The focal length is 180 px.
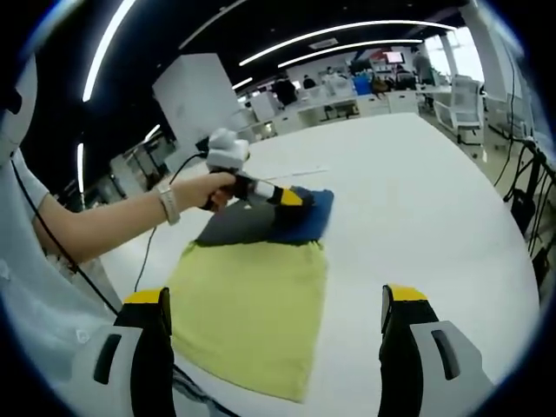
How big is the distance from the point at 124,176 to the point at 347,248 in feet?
22.494

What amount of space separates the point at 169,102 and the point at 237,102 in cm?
136.4

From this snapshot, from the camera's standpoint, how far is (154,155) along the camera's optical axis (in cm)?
506.7

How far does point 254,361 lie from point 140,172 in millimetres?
6943

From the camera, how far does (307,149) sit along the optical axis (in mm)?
713

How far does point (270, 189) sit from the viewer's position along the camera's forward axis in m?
0.296

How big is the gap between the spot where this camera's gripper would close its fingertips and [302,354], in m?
0.123

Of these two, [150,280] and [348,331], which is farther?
[150,280]

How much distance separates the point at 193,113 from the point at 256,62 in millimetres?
3688

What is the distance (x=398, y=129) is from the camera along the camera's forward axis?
56.9cm

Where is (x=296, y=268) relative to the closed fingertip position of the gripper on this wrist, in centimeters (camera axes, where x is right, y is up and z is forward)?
(2.4, -3.9, 15.2)

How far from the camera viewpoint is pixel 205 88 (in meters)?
2.583

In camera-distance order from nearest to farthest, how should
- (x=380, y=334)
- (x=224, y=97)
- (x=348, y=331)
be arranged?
1. (x=380, y=334)
2. (x=348, y=331)
3. (x=224, y=97)

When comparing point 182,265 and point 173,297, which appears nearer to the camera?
point 173,297

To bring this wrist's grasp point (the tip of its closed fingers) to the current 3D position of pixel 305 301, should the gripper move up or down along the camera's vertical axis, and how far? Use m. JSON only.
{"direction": "down", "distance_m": 0.071}

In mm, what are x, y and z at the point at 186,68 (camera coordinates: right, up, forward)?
(-1506, 2399, 2186)

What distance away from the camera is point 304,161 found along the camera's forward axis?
0.624 metres

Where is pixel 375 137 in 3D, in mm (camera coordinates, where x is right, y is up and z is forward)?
(375, 264, 574)

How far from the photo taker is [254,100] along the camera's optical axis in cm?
229.8

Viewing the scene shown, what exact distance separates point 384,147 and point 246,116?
2507 mm

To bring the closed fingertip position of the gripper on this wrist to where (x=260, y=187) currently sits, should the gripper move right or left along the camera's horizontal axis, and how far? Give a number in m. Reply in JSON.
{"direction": "left", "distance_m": 0.034}

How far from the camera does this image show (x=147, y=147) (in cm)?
497.3

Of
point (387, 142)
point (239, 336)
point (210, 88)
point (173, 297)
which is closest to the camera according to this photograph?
point (239, 336)

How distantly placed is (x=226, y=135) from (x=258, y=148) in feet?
2.691

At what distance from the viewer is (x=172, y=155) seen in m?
1.959

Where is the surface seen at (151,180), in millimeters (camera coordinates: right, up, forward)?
(-4369, 1010, 5445)

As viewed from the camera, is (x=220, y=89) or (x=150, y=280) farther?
(x=220, y=89)
